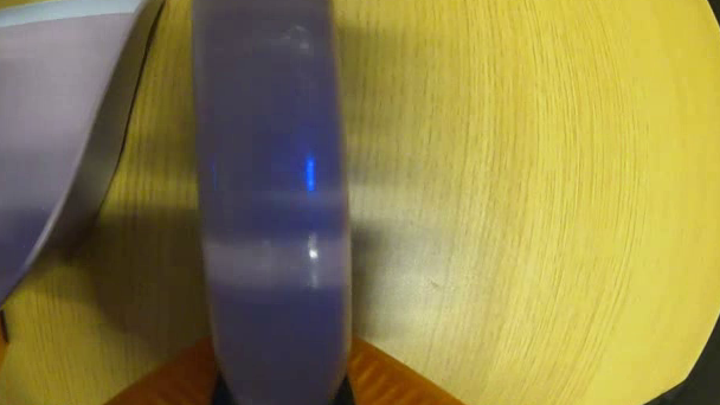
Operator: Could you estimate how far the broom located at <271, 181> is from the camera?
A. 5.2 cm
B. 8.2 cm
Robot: B
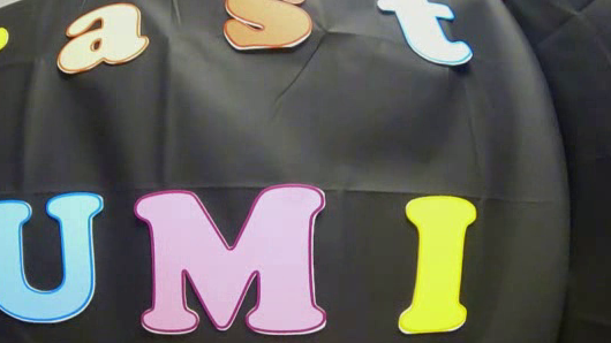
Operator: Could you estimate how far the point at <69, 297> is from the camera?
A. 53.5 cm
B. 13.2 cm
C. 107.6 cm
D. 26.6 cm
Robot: A
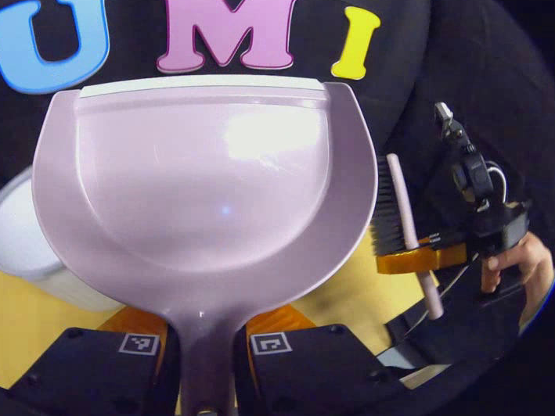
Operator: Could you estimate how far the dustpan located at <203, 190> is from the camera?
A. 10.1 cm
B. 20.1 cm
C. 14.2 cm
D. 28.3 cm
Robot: C
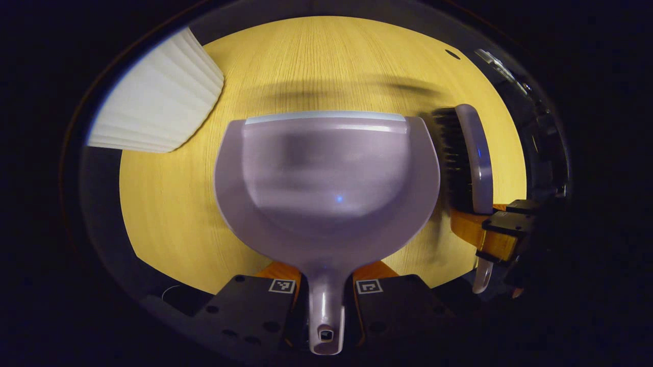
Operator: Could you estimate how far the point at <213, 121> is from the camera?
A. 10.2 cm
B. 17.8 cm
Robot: B
